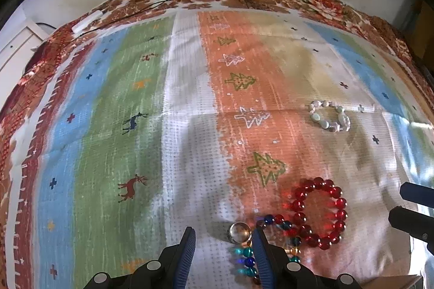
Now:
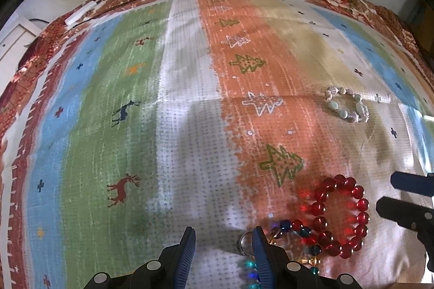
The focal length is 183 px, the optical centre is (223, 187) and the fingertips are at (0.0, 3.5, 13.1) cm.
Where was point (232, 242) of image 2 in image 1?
[223, 231]
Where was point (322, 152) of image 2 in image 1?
[303, 158]
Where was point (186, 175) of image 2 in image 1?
[186, 176]
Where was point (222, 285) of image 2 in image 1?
[214, 268]
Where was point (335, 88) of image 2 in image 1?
[318, 102]
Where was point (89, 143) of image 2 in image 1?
[102, 147]
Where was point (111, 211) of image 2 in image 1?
[121, 206]
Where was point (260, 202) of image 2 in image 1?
[247, 199]
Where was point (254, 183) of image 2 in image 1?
[242, 183]
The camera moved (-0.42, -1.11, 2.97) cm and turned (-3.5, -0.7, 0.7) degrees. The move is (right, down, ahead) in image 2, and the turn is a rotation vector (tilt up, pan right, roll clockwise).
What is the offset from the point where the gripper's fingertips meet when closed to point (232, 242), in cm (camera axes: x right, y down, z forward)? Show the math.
Same point in image 1: (223, 231)
Lens distortion: small
Without the rotation = (223, 231) rotated by (3.5, 0.7, -0.7) degrees = (226, 219)
Disparity in y = 219 − 242 = -23 px
Pixels from centre = 219 − 187 = 32 px
Depth = (focal length × move down − pixels from centre × move ahead) / disparity = (183 × (-1.11) − 32 × 2.97) / (-23) = (-203.13 − 95.04) / (-23) = -298.17 / (-23) = 13.0 cm
Right of the camera = (x − centre x) × depth / focal length = (232 − 223) × 13.0 / 183 = 0.6 cm
Down from the camera = (y − centre y) × depth / focal length = (242 − 187) × 13.0 / 183 = 3.9 cm
From the fingertips = (right, down, depth) − fingertips = (0.6, 3.9, 13.0) − (0.0, 3.5, 13.1) = (0.6, 0.4, -0.1) cm
Between the fingers? yes
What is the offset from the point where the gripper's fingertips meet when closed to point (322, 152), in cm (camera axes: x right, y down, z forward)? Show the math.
Same point in image 1: (303, 158)
Lens distortion: too large to triangulate
Estimated depth ≈ 15.3 cm
Right of the camera ≈ 9.4 cm
Down from the camera ≈ -3.4 cm
From the fingertips = (right, down, depth) − fingertips = (9.4, -3.4, 15.3) − (0.0, 3.5, 13.1) = (9.4, -6.9, 2.2) cm
Between the fingers? no
